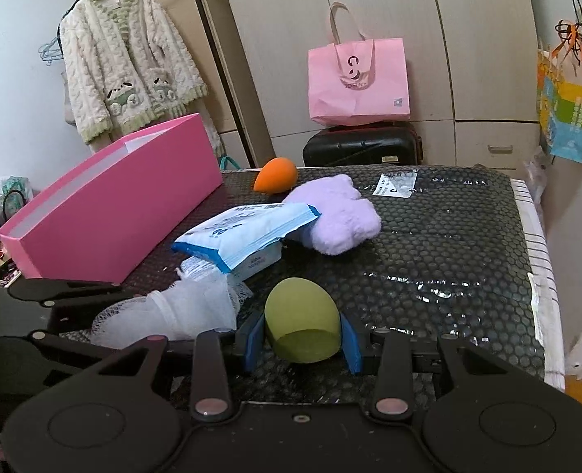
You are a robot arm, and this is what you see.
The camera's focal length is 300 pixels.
**between the point at (404, 5) and the point at (43, 267) which is further from camera
Answer in JSON.**
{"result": "point at (404, 5)"}

**Check: the point at (264, 149) nearer than 1.9 m to camera? Answer in JSON.**
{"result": true}

**I'm wondering how far the point at (284, 79) is from the point at (304, 308). Give it in metres. Answer in JSON.**
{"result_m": 1.063}

**Not the pixel distance, the real one: how far is the point at (198, 148) from the point at (43, 267) in metres? Answer in JSON.**
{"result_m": 0.250}

**When you look at this picture and think about how far things are from the camera, which would you say is nearer, the point at (198, 148) or the point at (541, 311)? Answer in JSON.**
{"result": "point at (541, 311)"}

**Tell me the distance between the camera and the point at (304, 308). Give it in metres. Answer in JSON.**
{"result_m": 0.135}

**Let me know the depth of the point at (284, 79). Give it in metres. Answer in JSON.**
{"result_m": 1.011}

